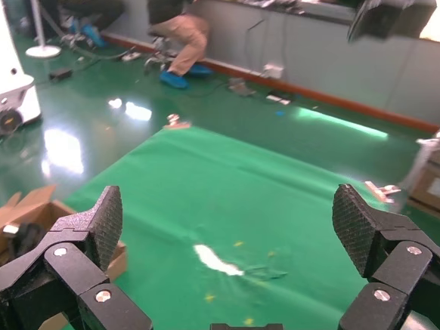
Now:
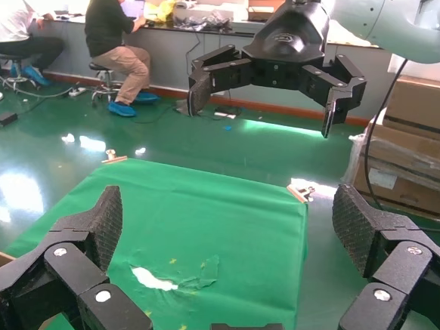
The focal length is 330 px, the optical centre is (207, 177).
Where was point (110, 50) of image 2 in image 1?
[171, 19]
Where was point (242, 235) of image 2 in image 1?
[314, 227]
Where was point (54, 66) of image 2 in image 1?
[112, 28]
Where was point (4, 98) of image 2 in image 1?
[61, 54]
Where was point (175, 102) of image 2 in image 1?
[228, 79]
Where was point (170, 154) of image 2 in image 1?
[217, 132]
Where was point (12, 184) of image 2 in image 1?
[58, 140]
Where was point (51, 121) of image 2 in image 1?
[103, 83]
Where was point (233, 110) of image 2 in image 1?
[287, 96]
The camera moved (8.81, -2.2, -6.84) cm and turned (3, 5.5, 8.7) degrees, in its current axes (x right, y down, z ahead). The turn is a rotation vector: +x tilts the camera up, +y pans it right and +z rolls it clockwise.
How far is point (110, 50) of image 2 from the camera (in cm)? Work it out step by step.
In image 1: (171, 19)
Lens distortion: small
Corrected for the turn = (171, 19) rotated by (-3, -5.5, -8.7) degrees = (118, 47)
Parallax in x = 118 - 110 = 8 px, too small to triangulate
Estimated depth ≈ 316.4 cm
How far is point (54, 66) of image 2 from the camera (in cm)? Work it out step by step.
In image 1: (112, 28)
Lens distortion: small
Corrected for the turn = (112, 28) rotated by (-3, -5.5, -8.7) degrees = (58, 62)
Parallax in x = 58 - 54 = 4 px, too small to triangulate
Estimated depth ≈ 412.6 cm
